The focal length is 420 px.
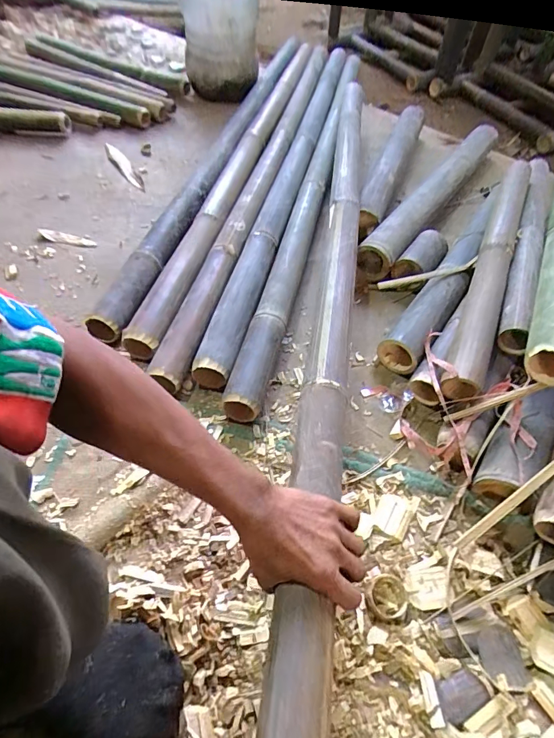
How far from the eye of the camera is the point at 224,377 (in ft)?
2.169

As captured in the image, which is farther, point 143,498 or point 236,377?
point 236,377

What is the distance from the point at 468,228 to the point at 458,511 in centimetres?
61.4

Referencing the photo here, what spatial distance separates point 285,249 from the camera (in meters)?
0.825

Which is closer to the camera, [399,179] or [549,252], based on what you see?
[549,252]

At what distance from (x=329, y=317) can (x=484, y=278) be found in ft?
0.981

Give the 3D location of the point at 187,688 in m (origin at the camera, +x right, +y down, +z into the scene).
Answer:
(-0.096, 0.344, 0.453)

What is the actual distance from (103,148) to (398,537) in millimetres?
1118

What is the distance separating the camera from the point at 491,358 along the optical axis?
0.655m

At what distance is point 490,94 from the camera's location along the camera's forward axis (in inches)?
67.01

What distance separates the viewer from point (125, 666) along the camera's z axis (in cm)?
44.2

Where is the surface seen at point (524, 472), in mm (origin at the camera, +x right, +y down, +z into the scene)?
(314, 131, 534)

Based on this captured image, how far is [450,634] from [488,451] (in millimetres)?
235

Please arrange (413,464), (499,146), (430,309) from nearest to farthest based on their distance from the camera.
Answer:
(413,464) → (430,309) → (499,146)

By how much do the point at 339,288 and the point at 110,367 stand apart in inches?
17.17

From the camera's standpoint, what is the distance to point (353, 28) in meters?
2.113

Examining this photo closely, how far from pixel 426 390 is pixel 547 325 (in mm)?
189

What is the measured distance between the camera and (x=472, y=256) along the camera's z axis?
2.716 ft

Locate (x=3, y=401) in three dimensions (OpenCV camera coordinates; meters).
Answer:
(-0.167, 0.020, 0.258)

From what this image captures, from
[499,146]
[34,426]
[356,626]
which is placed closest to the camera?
[34,426]

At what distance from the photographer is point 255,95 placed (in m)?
1.245

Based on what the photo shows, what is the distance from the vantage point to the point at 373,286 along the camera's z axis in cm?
85.1

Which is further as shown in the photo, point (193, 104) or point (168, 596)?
point (193, 104)
